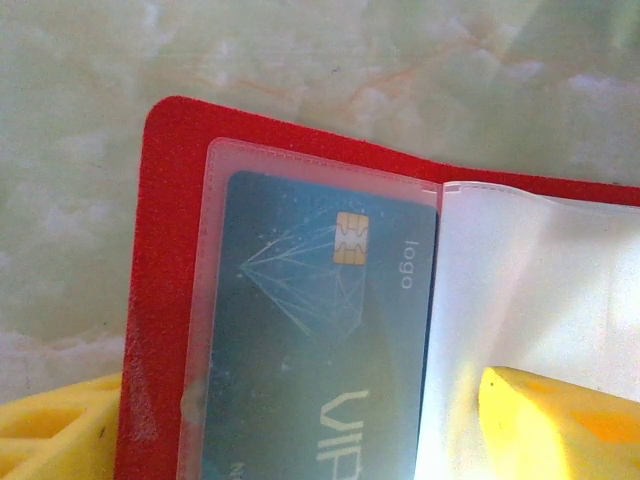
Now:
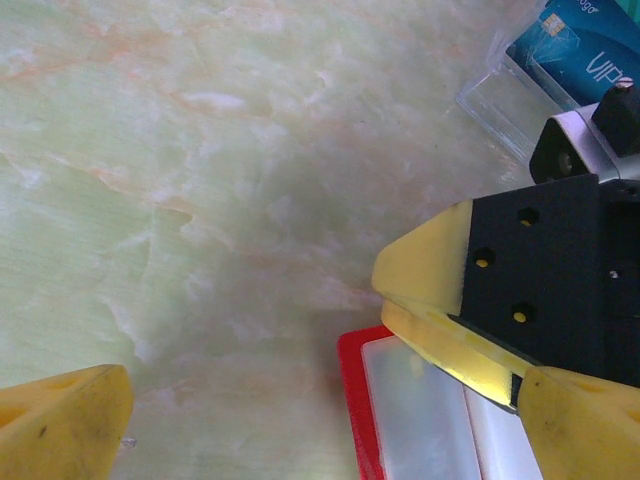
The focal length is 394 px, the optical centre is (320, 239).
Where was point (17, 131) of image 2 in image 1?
out of view
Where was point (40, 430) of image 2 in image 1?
on the gripper
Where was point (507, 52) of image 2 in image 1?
out of view
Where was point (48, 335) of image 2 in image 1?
out of view
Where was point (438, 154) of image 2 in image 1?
out of view
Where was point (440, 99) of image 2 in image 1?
out of view
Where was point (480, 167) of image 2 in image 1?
out of view
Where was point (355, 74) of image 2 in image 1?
out of view
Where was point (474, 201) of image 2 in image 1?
moved
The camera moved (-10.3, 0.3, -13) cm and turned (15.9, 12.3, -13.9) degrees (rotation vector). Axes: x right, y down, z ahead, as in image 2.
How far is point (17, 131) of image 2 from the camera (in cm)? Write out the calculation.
Same point in image 1: out of view, so can't triangulate
Depth by eye ≈ 15.5 cm
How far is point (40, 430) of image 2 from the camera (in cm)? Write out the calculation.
Same point in image 1: it moves with the camera, so can't triangulate
Depth by eye ≈ 6.5 cm
